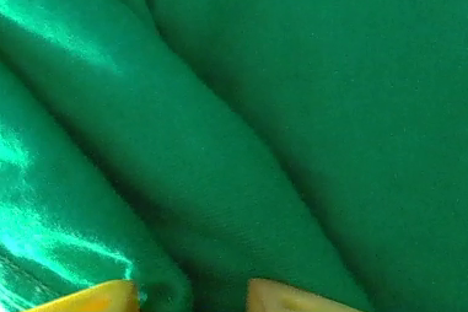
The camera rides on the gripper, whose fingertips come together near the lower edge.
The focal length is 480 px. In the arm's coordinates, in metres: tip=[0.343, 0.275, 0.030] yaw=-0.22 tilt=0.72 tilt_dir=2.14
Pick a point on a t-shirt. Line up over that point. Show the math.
T-shirt: pixel (351, 21)
Where the gripper would land: (196, 304)
Offset right in the image ≈ 0.028 m
Offset up in the image ≈ 0.053 m
Image right, in the arm's axes = (cos(yaw), sin(yaw)) = (cos(-0.22), sin(-0.22)) = (0.976, -0.218)
Image up, in the arm's axes = (-sin(yaw), cos(yaw)) = (0.218, 0.976)
Move = offset right × image right + offset up × image up = 0.028 × (0.976, -0.218) + 0.053 × (0.218, 0.976) = (0.039, 0.046) m
Target = tip + move = (0.343, 0.275) + (0.039, 0.046) = (0.382, 0.321) m
Distance to move = √(0.039² + 0.046²) = 0.060 m
Lined up to begin with (within 0.02 m)? 0.060 ≥ 0.02, so no
